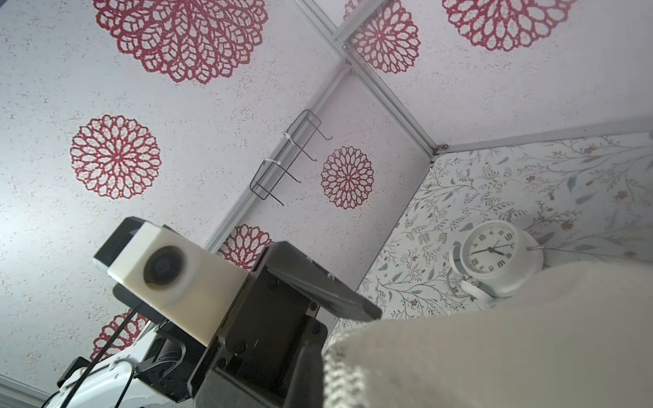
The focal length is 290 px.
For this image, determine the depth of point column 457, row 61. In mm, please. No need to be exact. 623 millimetres.
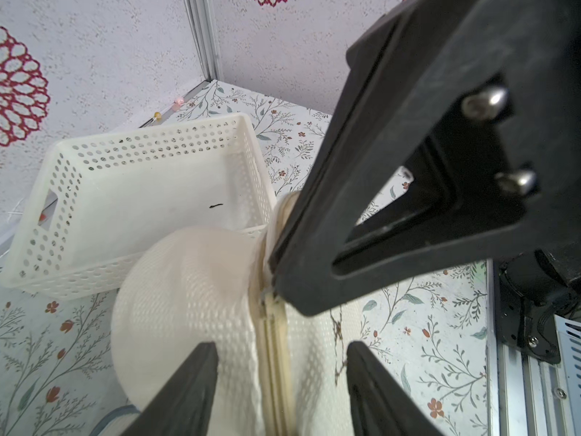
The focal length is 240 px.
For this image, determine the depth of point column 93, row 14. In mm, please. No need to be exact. 424 millimetres.
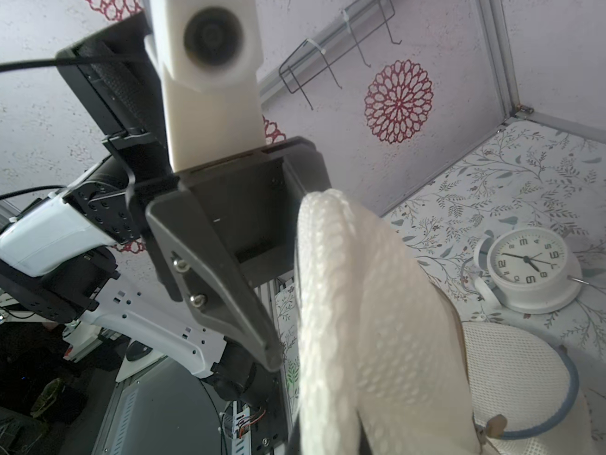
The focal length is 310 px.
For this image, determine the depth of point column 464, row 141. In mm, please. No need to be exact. 781 millimetres.
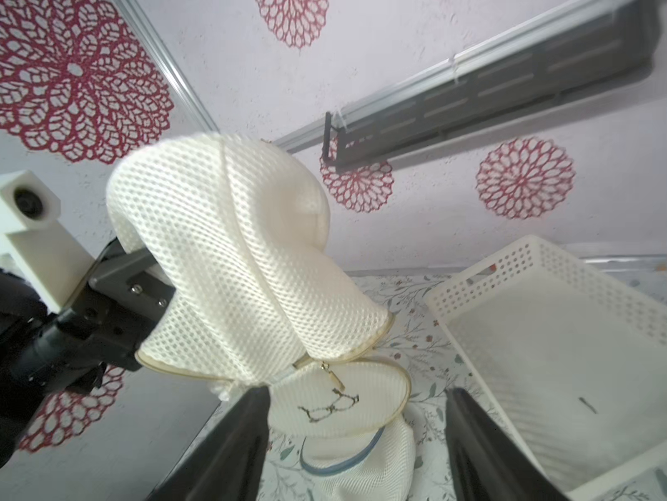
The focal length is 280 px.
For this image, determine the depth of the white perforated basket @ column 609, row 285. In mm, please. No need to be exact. 393 millimetres.
